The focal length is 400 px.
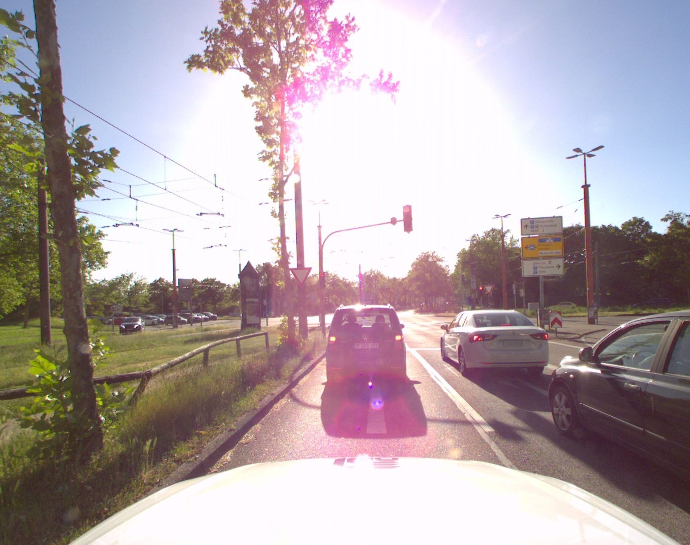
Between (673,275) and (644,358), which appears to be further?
(673,275)

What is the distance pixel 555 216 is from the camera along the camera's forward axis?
2181 centimetres

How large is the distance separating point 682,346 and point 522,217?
2072 centimetres

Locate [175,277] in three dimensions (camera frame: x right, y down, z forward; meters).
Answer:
(-21.86, 0.85, 52.48)

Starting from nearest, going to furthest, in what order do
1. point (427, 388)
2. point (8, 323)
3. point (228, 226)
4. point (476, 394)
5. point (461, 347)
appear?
point (476, 394) < point (427, 388) < point (461, 347) < point (228, 226) < point (8, 323)

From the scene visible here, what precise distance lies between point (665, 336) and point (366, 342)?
5422 mm

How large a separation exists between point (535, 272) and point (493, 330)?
15.8m

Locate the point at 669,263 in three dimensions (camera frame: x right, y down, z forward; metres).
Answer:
(49.66, -1.33, 59.21)

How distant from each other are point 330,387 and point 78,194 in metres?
5.40

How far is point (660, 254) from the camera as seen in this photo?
2556 inches

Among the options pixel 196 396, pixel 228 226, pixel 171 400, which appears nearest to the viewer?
pixel 171 400

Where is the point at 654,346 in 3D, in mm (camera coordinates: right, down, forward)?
(2668, 628, 3282)

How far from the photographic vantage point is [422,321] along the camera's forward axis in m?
41.3

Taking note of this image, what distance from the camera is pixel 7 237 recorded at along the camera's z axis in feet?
86.0

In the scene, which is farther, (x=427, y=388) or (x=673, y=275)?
(x=673, y=275)

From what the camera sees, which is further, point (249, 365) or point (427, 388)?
point (249, 365)

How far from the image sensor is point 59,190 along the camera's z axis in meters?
3.79

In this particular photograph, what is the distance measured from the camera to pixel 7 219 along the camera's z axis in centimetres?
2677

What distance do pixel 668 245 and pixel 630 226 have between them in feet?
20.5

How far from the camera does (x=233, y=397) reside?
579cm

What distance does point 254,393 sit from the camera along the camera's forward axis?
21.0 feet

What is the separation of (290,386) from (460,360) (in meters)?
4.06

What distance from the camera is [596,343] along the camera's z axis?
4.06 meters
